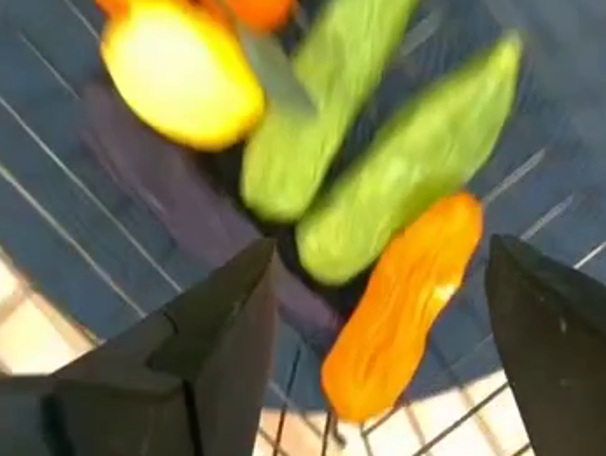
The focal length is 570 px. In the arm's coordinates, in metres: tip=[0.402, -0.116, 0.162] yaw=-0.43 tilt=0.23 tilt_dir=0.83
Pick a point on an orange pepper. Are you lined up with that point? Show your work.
Orange pepper: pixel (401, 306)
Where the gripper would land: (331, 164)
Offset right in the image ≈ 0.031 m
Offset up in the image ≈ -0.063 m
Image right, in the arm's axes = (cos(yaw), sin(yaw)) = (cos(-0.43), sin(-0.43)) = (0.909, -0.417)
Image up, in the arm's axes = (-sin(yaw), cos(yaw)) = (0.417, 0.909)
Move = offset right * image right + offset up * image up = 0.031 * (0.909, -0.417) + (-0.063) * (0.417, 0.909) = (0.002, -0.070) m
New position = tip + move = (0.402, -0.116) + (0.002, -0.070) = (0.404, -0.186) m
Length of the move = sqrt(0.002^2 + (-0.070)^2) = 0.070 m
Lined up (within 0.02 m)? 0.070 >= 0.02, so no
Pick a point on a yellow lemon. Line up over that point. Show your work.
Yellow lemon: pixel (181, 71)
Where the gripper would land: (331, 164)
Offset right in the image ≈ -0.058 m
Offset up in the image ≈ 0.038 m
Image right, in the arm's axes = (cos(yaw), sin(yaw)) = (cos(-0.43), sin(-0.43)) = (0.909, -0.417)
Image up, in the arm's axes = (-sin(yaw), cos(yaw)) = (0.417, 0.909)
Move = offset right * image right + offset up * image up = -0.058 * (0.909, -0.417) + 0.038 * (0.417, 0.909) = (-0.037, 0.059) m
New position = tip + move = (0.402, -0.116) + (-0.037, 0.059) = (0.365, -0.057) m
Length of the move = sqrt((-0.037)^2 + 0.059^2) = 0.070 m
Lined up already (within 0.02 m)? 0.070 >= 0.02, so no
